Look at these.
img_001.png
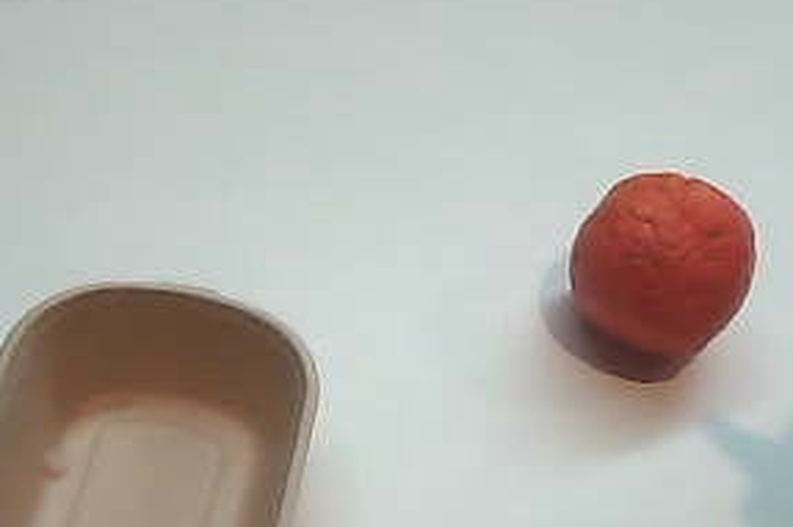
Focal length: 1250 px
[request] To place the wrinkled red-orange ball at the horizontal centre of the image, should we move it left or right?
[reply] left
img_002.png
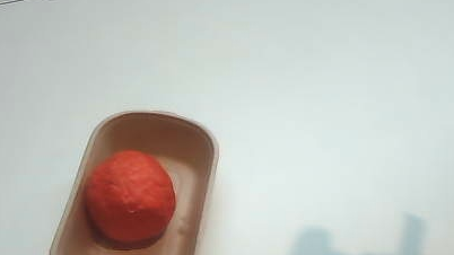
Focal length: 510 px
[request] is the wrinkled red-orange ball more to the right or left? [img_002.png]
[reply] left
